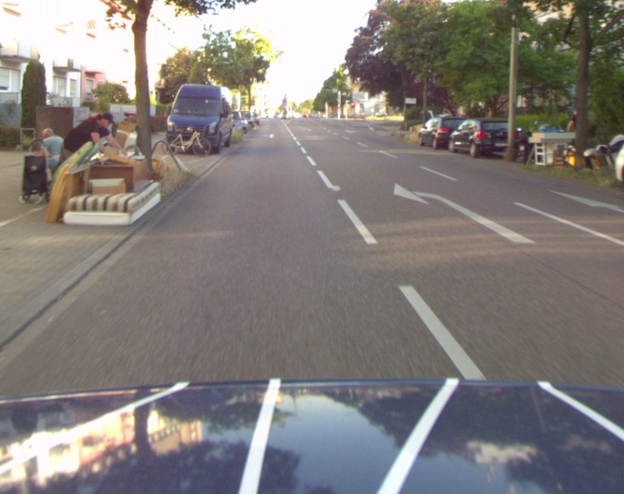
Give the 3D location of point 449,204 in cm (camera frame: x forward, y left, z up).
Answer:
(971, -244, 81)

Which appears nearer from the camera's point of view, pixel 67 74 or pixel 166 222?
pixel 166 222

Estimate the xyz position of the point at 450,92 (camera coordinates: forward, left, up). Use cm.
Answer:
(3521, -944, 1052)

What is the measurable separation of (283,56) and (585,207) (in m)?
47.5

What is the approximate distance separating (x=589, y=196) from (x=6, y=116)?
2367 cm

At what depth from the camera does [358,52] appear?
5473cm

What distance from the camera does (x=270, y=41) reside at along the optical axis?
5108 centimetres

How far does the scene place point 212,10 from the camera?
11578 mm

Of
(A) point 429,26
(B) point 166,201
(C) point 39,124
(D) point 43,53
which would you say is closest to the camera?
(B) point 166,201

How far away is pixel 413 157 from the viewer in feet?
63.2

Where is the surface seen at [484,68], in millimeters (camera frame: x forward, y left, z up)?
(25957, -8779, 8991)

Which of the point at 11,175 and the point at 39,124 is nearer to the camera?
the point at 11,175

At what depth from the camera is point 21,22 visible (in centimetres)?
2612

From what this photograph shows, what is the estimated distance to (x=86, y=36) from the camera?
35.5 meters

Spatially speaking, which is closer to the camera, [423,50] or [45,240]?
[45,240]

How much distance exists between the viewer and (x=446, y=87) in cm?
3568

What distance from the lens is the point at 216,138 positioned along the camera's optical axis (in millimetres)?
18080

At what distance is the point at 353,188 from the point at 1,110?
19951mm

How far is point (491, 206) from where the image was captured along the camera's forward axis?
968 cm

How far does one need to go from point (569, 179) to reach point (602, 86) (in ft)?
13.2

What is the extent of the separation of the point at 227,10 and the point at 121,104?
27.6m

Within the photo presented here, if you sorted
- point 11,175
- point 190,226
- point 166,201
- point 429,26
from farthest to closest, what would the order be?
point 429,26 > point 11,175 > point 166,201 > point 190,226

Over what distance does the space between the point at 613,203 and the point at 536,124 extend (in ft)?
44.3
